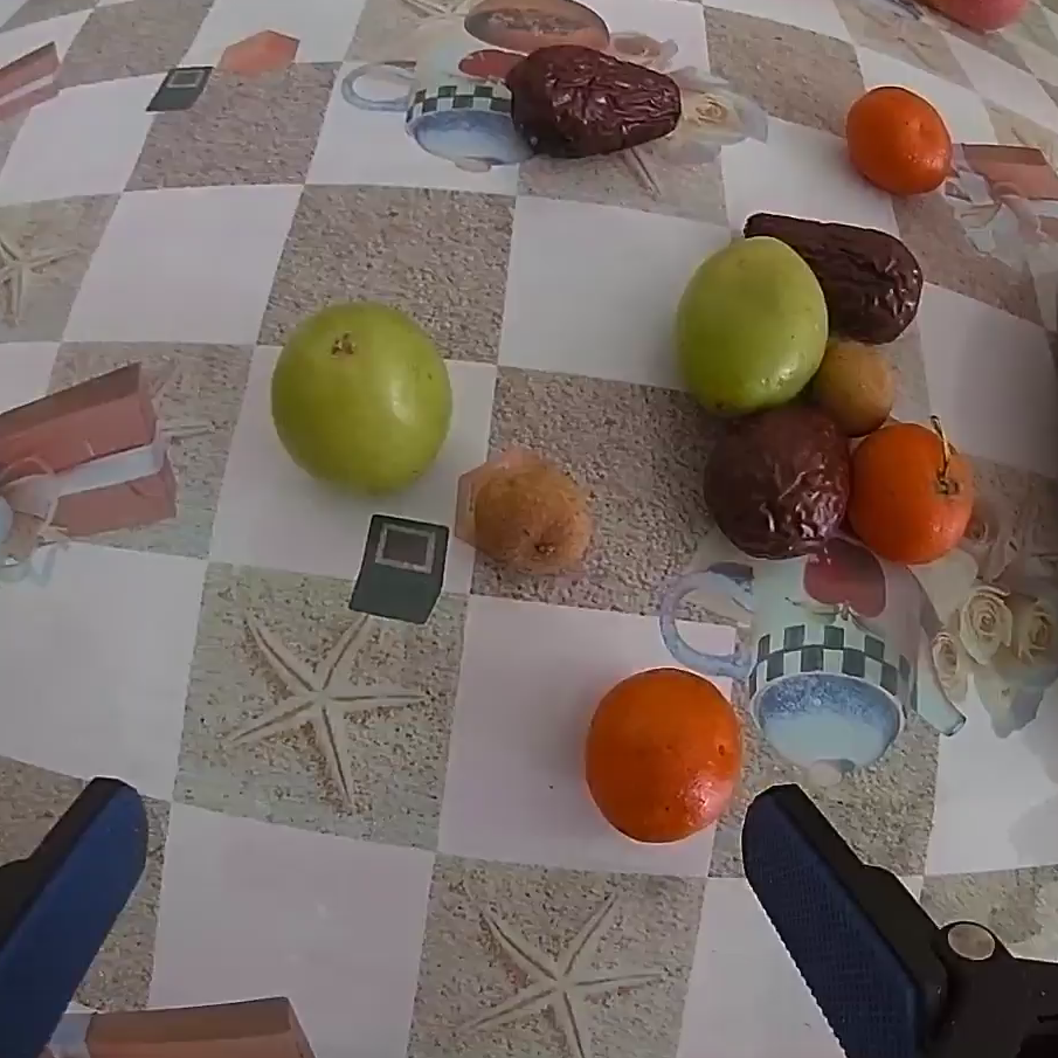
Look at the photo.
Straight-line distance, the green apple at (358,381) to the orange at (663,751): 9.1 cm.
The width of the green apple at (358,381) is 3.8 cm.
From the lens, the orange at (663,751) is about 13.0 cm away.
